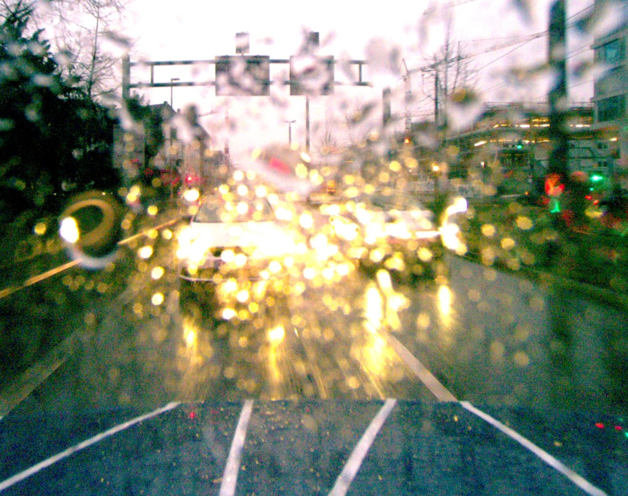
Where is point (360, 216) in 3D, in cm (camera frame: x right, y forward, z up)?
(93, 933, 71)

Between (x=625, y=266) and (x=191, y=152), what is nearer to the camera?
(x=625, y=266)

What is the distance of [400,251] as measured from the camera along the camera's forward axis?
29.0 feet

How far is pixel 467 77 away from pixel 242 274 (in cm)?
1047

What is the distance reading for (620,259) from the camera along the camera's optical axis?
9634mm

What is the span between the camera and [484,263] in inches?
341

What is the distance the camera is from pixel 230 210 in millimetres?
6016

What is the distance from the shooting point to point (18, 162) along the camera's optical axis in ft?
58.4

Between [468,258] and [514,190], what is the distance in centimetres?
6687

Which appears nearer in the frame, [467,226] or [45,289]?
[45,289]

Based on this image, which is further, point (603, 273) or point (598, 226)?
point (598, 226)

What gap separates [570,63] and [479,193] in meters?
60.3

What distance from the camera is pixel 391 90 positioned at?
1759 centimetres

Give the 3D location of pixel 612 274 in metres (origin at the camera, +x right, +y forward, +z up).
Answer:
(4.80, 7.89, -0.36)

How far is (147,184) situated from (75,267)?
59.3 ft

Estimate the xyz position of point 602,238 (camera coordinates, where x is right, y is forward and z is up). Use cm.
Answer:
(737, 1234, 35)

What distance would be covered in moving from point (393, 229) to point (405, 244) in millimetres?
391

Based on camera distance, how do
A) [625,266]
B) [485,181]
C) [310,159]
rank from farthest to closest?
[485,181], [310,159], [625,266]

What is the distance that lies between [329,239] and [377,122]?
13.2 meters

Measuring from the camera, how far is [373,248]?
8872mm

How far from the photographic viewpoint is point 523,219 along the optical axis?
19.1m

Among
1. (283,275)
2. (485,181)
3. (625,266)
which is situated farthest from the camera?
(485,181)

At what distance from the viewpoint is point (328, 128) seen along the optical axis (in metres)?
32.6
